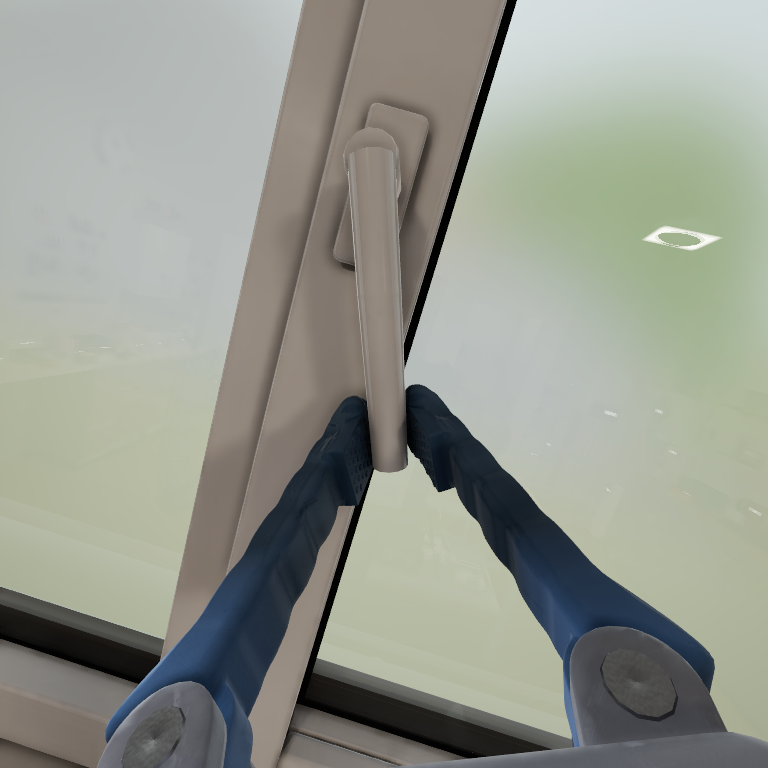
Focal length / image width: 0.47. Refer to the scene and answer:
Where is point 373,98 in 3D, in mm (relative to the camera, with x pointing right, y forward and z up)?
(-5, 175, 132)

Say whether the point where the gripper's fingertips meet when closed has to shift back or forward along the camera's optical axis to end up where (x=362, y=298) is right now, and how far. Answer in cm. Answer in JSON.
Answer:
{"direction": "back", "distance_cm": 3.3}

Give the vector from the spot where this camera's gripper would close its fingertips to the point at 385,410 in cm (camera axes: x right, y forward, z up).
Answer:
(-0.2, -2.7, 0.7)

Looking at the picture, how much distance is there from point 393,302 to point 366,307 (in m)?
0.01

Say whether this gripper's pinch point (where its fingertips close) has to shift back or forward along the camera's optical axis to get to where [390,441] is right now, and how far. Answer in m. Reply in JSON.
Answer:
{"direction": "back", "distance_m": 0.024}

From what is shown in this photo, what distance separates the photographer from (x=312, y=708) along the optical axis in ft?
0.91

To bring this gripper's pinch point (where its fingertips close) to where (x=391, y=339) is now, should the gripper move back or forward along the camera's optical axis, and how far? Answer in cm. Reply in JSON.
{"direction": "back", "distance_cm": 3.2}

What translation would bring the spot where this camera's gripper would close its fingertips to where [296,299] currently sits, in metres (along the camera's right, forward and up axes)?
(-0.047, 0.018, 0.060)

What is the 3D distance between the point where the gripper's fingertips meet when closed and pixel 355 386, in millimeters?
33

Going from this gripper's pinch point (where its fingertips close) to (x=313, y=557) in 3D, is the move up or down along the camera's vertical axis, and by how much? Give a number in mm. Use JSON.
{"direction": "down", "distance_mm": 36}

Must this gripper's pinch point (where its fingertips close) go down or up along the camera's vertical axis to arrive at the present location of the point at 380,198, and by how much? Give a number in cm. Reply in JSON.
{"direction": "up", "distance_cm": 8.3}

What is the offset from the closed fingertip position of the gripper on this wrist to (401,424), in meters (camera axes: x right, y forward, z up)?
(0.004, -0.023, 0.001)

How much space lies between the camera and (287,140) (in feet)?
0.67

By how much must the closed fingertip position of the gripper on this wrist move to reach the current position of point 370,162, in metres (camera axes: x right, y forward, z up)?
(-0.008, -0.043, 0.095)

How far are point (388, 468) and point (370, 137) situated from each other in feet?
0.41

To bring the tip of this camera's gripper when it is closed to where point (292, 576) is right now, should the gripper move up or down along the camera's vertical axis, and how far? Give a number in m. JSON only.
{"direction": "down", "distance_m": 0.036}

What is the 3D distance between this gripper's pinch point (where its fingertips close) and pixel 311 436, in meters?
0.05

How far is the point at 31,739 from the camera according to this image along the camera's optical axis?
0.28 meters

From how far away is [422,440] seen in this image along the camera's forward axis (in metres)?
0.15

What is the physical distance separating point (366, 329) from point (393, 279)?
0.02 m
